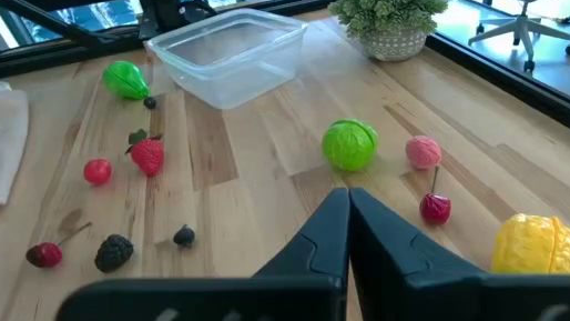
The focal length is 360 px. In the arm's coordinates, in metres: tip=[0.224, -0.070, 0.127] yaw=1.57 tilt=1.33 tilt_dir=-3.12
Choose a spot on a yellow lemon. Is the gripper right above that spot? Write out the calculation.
Yellow lemon: at (538, 244)
Spot straight below the gripper: below the image
Gap right in the image ≈ 0.107 m
Gap up in the image ≈ 0.057 m
Image right, in the arm's axes = (cos(yaw), sin(yaw)) = (cos(1.57), sin(1.57)) = (0.001, 1.000)
Image up, in the arm's axes = (-sin(yaw), cos(yaw)) = (-1.000, 0.001)
Move = gap right × image right + gap up × image up = 0.107 × (0.001, 1.000) + 0.057 × (-1.000, 0.001) = (-0.057, 0.107) m
Target = tip + move = (0.224, -0.070) + (-0.057, 0.107) = (0.167, 0.037) m
Length of the move = √((-0.057)² + 0.107²) = 0.121 m
Lined up (within 0.02 m)? 0.121 ≥ 0.02, so no
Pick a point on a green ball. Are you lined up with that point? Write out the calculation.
Green ball: at (350, 134)
Spot straight below the gripper: below the image
Gap right in the image ≈ 0.010 m
Gap up in the image ≈ 0.188 m
Image right, in the arm's axes = (cos(yaw), sin(yaw)) = (cos(1.57), sin(1.57)) = (0.001, 1.000)
Image up, in the arm's axes = (-sin(yaw), cos(yaw)) = (-1.000, 0.001)
Move = gap right × image right + gap up × image up = 0.010 × (0.001, 1.000) + 0.188 × (-1.000, 0.001) = (-0.188, 0.010) m
Target = tip + move = (0.224, -0.070) + (-0.188, 0.010) = (0.036, -0.060) m
Length of the move = √((-0.188)² + 0.010²) = 0.188 m
Lined up (within 0.02 m)? 0.188 ≥ 0.02, so no
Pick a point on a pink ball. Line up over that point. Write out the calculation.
Pink ball: at (423, 149)
Spot straight below the gripper: below the image
Gap right in the image ≈ 0.072 m
Gap up in the image ≈ 0.179 m
Image right, in the arm's axes = (cos(yaw), sin(yaw)) = (cos(1.57), sin(1.57)) = (0.001, 1.000)
Image up, in the arm's axes = (-sin(yaw), cos(yaw)) = (-1.000, 0.001)
Move = gap right × image right + gap up × image up = 0.072 × (0.001, 1.000) + 0.179 × (-1.000, 0.001) = (-0.179, 0.072) m
Target = tip + move = (0.224, -0.070) + (-0.179, 0.072) = (0.045, 0.002) m
Length of the move = √((-0.179)² + 0.072²) = 0.193 m
Lined up already (within 0.02 m)? 0.193 ≥ 0.02, so no
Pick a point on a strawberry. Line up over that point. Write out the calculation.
Strawberry: at (146, 147)
Spot straight below the gripper: below the image
Gap right in the image ≈ -0.191 m
Gap up in the image ≈ 0.209 m
Image right, in the arm's axes = (cos(yaw), sin(yaw)) = (cos(1.57), sin(1.57)) = (0.001, 1.000)
Image up, in the arm's axes = (-sin(yaw), cos(yaw)) = (-1.000, 0.001)
Move = gap right × image right + gap up × image up = -0.191 × (0.001, 1.000) + 0.209 × (-1.000, 0.001) = (-0.209, -0.191) m
Target = tip + move = (0.224, -0.070) + (-0.209, -0.191) = (0.015, -0.261) m
Length of the move = √((-0.209)² + (-0.191)²) = 0.283 m
Lined up already (within 0.02 m)? 0.283 ≥ 0.02, so no
